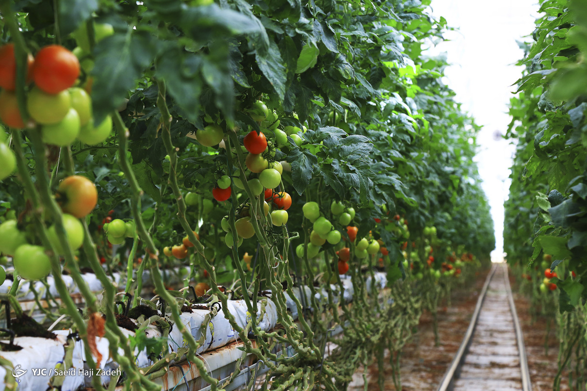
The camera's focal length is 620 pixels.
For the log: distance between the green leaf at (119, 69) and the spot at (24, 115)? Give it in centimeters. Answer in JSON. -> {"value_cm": 15.0}
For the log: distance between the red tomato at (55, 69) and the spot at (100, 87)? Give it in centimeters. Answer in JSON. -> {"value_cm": 7.1}
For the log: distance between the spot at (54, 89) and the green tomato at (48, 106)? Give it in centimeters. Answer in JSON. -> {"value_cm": 2.5}
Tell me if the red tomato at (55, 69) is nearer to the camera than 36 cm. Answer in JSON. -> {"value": false}
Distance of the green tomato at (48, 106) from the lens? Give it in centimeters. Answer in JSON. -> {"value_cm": 85.3}
